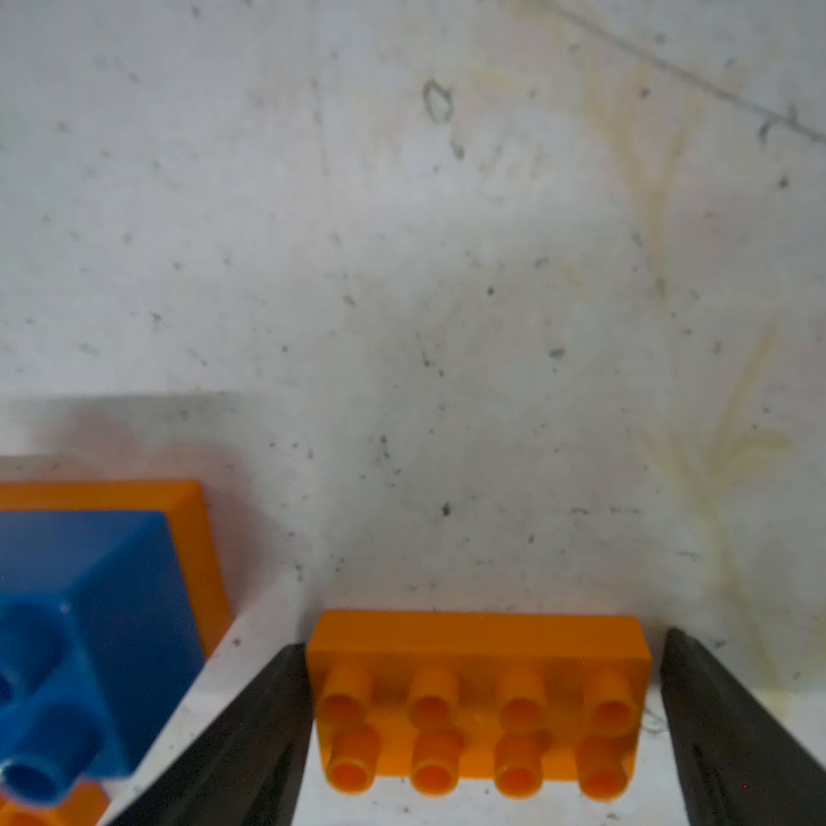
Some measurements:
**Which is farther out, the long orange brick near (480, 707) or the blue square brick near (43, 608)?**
long orange brick

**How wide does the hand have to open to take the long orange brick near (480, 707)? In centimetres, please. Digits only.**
3.1

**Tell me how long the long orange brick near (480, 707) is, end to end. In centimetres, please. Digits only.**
6.0

